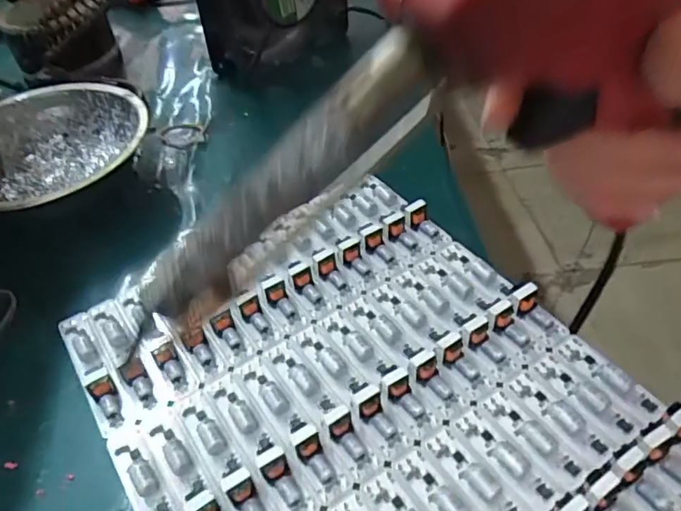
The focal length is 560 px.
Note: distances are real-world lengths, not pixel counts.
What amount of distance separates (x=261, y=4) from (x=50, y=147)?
0.194m

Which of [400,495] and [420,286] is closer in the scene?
[400,495]

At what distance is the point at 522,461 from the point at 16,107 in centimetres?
38.0

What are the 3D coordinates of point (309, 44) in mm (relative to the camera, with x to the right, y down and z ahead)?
(-26, -173, 460)

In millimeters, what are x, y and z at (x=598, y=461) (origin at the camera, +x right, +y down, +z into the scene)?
(97, 78, 214)

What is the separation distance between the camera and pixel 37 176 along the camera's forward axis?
351 millimetres

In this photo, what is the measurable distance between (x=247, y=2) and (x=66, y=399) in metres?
0.326

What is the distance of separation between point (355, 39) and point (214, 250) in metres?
0.416

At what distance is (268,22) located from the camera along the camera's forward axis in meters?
0.446

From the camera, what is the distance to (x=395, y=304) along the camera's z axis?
273mm

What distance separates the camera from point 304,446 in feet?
0.700

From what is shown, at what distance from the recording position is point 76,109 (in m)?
0.387

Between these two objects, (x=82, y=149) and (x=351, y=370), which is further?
(x=82, y=149)

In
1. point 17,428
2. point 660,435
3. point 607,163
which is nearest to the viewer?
point 607,163

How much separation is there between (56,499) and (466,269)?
0.687ft

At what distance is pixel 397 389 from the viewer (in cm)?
23.1

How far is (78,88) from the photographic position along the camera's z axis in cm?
38.2

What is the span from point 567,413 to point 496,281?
0.076 m

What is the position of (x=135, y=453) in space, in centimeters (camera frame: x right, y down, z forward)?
(-8.4, 8.1, 22.3)

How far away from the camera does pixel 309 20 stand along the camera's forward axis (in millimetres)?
444

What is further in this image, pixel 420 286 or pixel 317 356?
pixel 420 286

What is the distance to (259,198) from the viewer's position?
0.127 meters

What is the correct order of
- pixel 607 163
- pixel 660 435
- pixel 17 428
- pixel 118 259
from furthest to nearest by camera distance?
1. pixel 118 259
2. pixel 17 428
3. pixel 660 435
4. pixel 607 163
